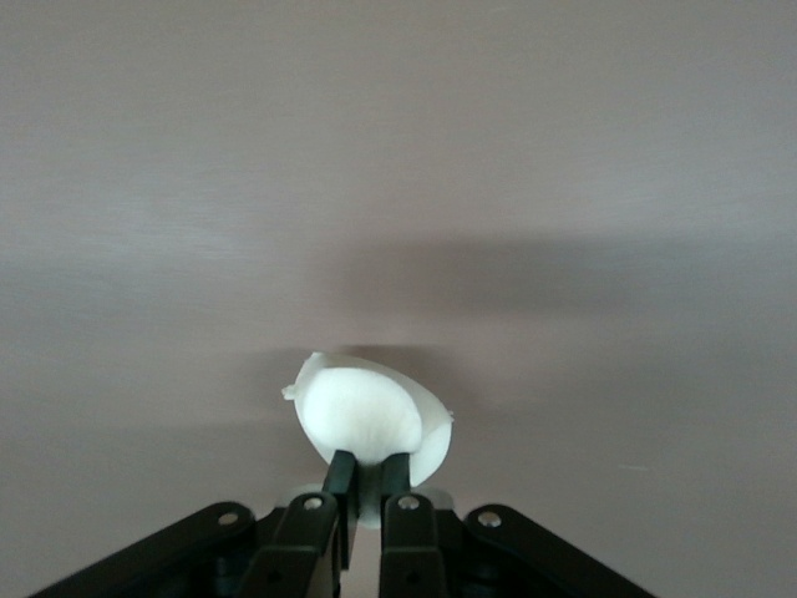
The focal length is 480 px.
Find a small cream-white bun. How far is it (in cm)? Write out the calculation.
Pixel: (367, 417)
Opposite edges: (355, 456), (379, 365)
Size in the image = √((379 - 355)² + (456 - 365)²) = 94 px
Real size ≈ 3.0 cm
Distance from the camera = focal length · real size / size in the image = 480 · 3.0 / 94 = 15.3 cm
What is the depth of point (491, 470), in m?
0.195
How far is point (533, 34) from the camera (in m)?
0.177
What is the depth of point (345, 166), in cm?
17.9
